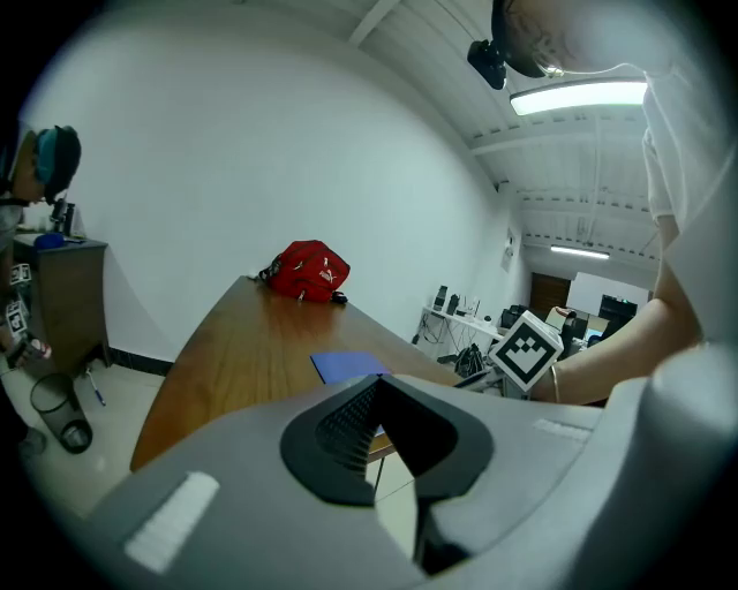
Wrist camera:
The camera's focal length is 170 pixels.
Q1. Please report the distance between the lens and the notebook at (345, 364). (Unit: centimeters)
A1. Looks like 34.9 centimeters.

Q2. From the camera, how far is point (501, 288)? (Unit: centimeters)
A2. It's about 233.0 centimeters away.

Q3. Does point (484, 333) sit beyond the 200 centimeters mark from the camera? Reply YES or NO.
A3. NO

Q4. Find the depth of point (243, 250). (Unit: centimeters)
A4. It's roughly 79.8 centimeters from the lens.

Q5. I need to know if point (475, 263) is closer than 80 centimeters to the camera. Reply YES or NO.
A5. NO

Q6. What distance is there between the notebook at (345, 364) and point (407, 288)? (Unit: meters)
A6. Approximately 1.219 meters.

